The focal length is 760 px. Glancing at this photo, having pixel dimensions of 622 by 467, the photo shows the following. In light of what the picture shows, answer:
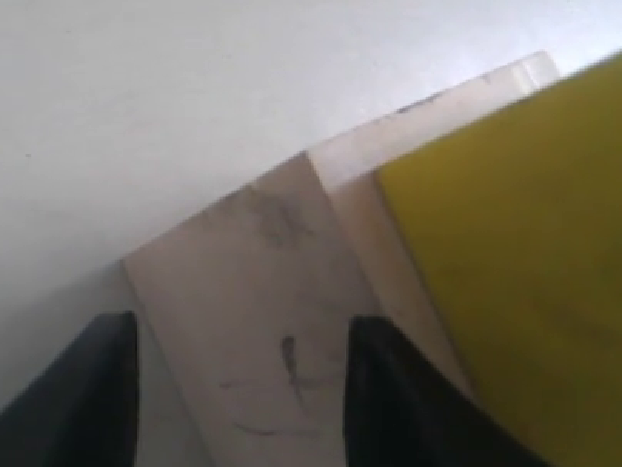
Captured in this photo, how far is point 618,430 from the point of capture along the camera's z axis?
0.118 meters

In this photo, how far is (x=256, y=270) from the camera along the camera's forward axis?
5.83 inches

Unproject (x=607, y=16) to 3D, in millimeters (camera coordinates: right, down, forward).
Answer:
(135, -100, 355)

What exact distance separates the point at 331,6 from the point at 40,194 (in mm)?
123

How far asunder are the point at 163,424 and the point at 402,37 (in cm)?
15.8

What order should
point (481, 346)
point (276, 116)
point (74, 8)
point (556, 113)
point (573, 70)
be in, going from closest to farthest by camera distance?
point (556, 113), point (481, 346), point (74, 8), point (276, 116), point (573, 70)

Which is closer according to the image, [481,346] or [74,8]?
[481,346]

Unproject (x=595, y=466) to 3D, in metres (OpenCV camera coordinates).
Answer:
(0.042, 0.035, 0.123)

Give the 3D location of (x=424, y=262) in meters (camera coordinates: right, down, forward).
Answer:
(0.019, 0.005, 0.132)

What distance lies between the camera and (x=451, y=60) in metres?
0.278

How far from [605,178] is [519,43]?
0.217m

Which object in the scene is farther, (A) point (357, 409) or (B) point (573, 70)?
(B) point (573, 70)

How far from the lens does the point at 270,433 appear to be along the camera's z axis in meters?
0.162

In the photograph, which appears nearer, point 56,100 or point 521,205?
point 521,205

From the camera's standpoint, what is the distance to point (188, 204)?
0.642 feet

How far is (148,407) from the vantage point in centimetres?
17.6

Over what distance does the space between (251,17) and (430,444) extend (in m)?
0.169

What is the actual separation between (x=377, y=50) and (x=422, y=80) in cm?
2.1

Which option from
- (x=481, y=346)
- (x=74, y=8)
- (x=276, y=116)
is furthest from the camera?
(x=276, y=116)

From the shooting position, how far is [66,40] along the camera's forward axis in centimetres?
18.6

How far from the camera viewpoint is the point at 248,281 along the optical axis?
5.95 inches

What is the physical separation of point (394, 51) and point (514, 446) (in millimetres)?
195

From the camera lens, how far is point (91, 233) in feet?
0.583
